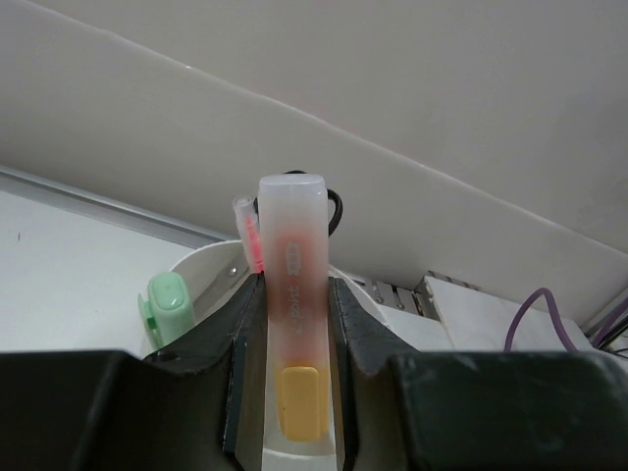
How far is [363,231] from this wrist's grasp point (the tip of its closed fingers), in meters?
0.331

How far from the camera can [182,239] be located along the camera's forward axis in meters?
0.408

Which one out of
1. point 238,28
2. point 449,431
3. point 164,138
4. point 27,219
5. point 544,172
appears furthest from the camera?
point 544,172

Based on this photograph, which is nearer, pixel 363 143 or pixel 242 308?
pixel 242 308

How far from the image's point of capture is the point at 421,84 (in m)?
0.386

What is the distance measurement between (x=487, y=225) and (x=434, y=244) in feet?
0.227

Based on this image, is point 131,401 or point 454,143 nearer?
point 131,401

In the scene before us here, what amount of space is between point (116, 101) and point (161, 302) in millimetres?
323

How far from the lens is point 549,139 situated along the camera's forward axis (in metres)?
0.425

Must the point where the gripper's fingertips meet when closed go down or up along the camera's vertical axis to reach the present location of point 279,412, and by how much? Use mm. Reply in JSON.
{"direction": "down", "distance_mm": 55}

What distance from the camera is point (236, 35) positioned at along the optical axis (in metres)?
0.352

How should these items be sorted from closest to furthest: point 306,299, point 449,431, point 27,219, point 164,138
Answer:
1. point 449,431
2. point 306,299
3. point 27,219
4. point 164,138

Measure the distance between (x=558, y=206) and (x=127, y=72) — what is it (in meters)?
0.508

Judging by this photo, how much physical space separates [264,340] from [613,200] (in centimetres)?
52.7

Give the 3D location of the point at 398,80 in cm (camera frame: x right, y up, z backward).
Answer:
(8.2, 16.1, -38.3)

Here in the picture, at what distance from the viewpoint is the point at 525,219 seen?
480mm

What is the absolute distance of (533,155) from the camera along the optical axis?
0.435 m

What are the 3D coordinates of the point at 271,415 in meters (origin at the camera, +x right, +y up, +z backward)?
(-0.020, -0.076, -0.167)

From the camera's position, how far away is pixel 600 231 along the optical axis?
1.623 ft

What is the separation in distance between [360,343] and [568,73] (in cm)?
43.8

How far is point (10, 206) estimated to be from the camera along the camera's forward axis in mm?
323

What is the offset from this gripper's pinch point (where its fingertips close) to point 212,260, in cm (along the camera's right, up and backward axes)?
(-6.0, 0.4, -9.3)

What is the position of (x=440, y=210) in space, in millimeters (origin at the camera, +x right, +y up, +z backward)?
(150, 38, -466)

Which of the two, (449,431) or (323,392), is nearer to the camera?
(449,431)

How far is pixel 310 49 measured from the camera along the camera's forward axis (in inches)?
14.28

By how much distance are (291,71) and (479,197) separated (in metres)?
0.262

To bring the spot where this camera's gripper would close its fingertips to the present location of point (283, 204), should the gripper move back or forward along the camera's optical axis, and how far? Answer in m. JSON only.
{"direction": "back", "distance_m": 0.026}
